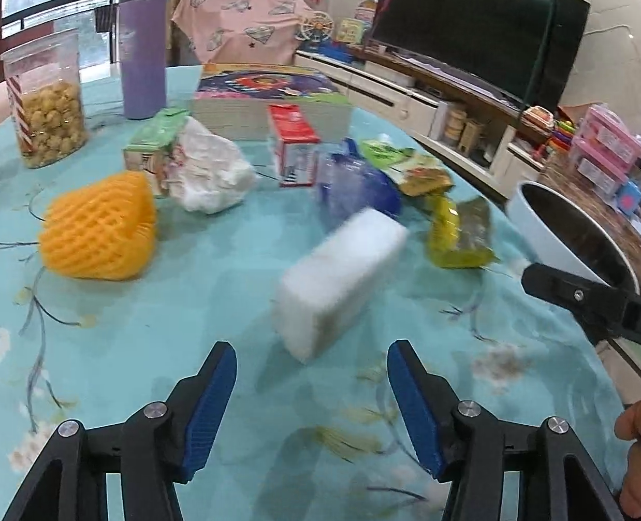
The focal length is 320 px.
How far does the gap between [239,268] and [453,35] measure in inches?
74.64

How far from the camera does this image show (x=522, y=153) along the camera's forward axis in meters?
1.261

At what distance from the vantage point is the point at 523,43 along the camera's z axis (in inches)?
43.89

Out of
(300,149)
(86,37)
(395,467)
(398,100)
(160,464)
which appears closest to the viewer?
(160,464)

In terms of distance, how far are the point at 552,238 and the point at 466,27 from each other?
174.4cm

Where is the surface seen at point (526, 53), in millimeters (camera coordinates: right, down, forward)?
(1044, -1044, 1128)

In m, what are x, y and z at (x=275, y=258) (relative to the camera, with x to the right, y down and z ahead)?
(-0.031, -0.002, 0.223)

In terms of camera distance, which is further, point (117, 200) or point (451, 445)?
point (117, 200)

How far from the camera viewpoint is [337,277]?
143mm

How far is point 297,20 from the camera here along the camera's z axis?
6.166 feet

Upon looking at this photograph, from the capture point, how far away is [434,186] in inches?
10.64

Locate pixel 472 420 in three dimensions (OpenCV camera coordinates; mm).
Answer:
(39, 40, 69)

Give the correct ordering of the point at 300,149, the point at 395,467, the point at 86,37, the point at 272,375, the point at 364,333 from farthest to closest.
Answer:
the point at 86,37 > the point at 300,149 > the point at 364,333 > the point at 272,375 > the point at 395,467

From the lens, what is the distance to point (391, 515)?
114mm

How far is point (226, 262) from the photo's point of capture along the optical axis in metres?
0.213

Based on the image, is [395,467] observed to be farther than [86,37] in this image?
No

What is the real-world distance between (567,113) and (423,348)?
5.642 ft

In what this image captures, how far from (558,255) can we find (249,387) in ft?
0.878

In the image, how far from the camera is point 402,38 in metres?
1.596

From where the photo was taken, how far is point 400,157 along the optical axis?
30.7 cm

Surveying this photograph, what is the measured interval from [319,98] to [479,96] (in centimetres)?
145.1

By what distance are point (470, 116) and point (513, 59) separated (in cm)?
43.6

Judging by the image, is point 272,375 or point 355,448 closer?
point 355,448
